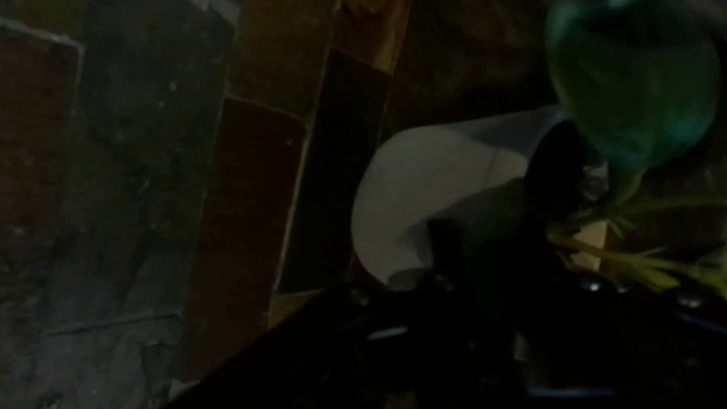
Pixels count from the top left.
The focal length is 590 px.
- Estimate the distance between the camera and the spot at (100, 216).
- Roughly 16 cm from the viewpoint.
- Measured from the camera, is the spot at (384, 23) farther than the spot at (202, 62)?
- yes
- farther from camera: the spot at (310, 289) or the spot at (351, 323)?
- The more distant is the spot at (310, 289).
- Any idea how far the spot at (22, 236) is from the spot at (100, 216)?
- 2 cm or so.
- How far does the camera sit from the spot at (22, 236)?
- 14 cm or so.
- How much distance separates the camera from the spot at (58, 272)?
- 15 cm, roughly.
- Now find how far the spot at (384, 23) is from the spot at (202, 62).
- Around 10 cm.
